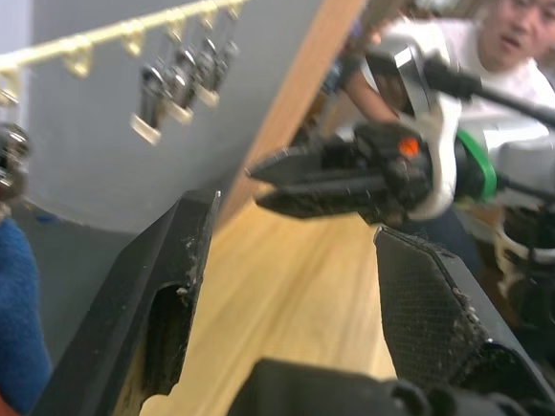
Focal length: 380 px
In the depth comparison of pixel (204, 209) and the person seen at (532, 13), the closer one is pixel (204, 209).
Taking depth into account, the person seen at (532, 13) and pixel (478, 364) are 35.5 inches apart.
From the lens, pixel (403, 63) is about 7.8 inches away.
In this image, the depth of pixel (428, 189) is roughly 8.5 inches.
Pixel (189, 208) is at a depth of 3.2 inches.
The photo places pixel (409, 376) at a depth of 3.0 inches.
